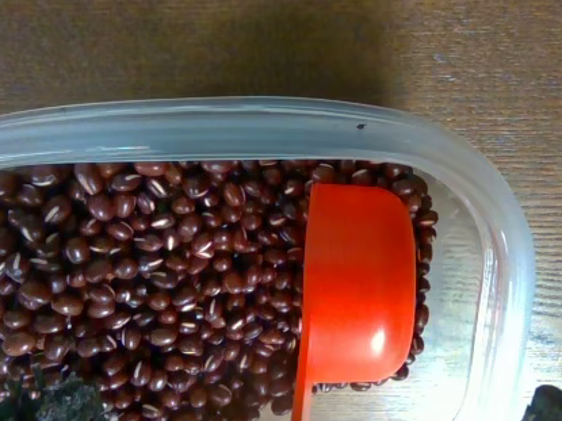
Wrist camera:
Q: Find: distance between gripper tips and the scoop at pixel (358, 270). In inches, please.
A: 1.3
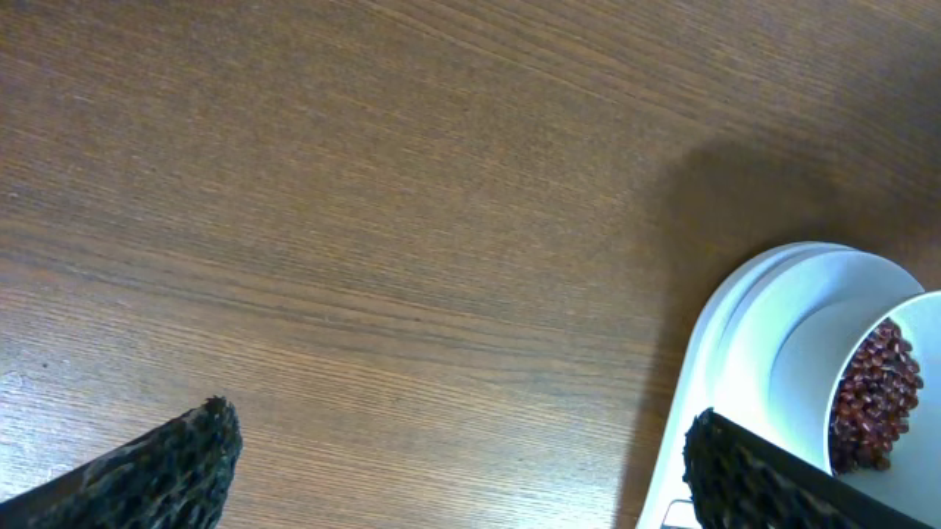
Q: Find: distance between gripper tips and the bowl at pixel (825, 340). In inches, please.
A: 8.6
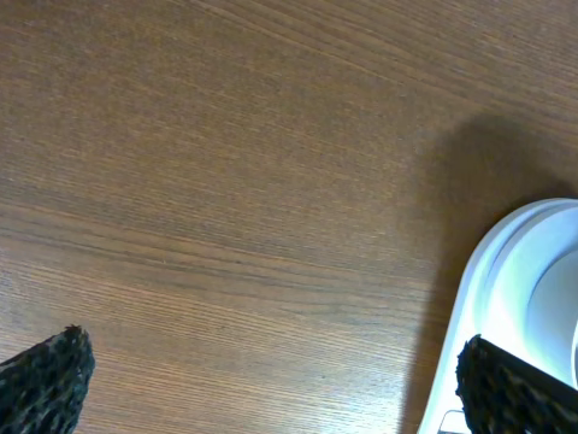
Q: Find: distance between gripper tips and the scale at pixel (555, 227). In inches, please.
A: 9.4
